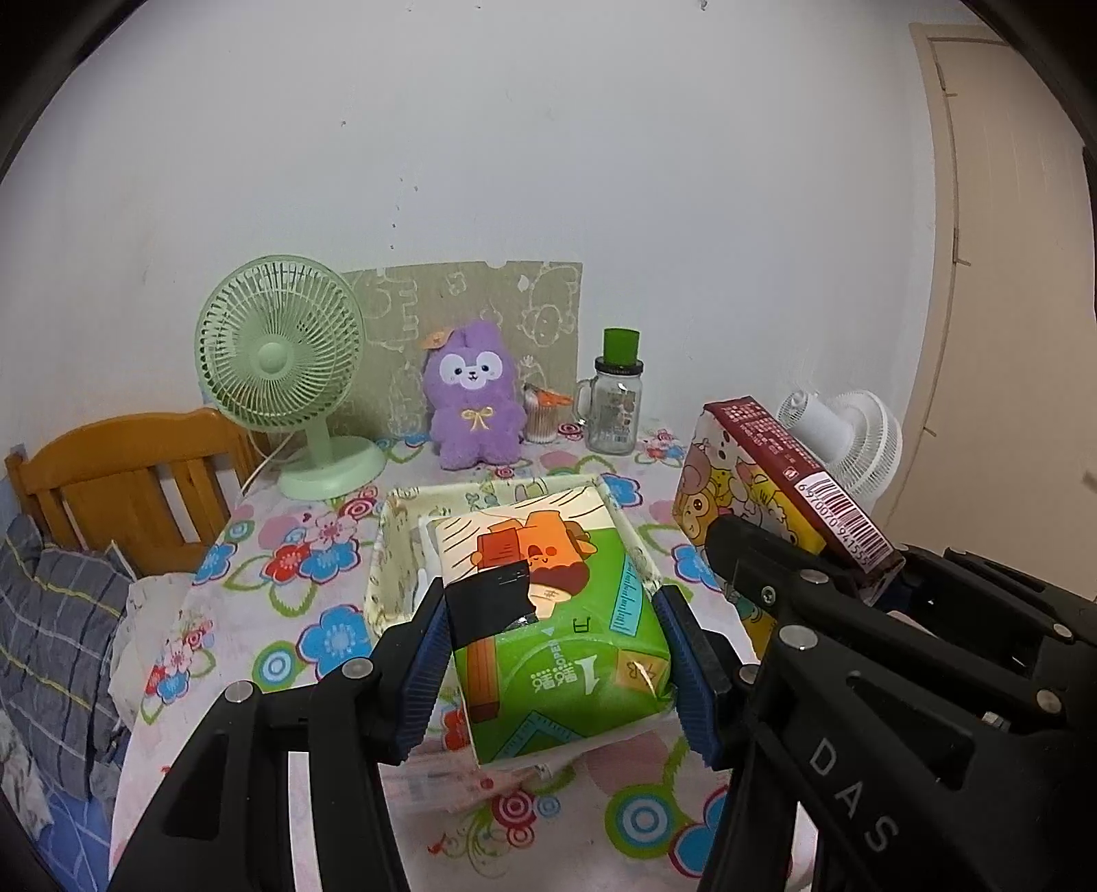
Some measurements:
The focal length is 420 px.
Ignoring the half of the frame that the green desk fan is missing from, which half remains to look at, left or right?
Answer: left
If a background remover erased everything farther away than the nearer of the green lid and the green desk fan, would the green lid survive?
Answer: no
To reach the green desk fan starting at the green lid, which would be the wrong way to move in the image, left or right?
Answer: right
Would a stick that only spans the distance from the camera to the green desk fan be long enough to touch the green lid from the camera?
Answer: no
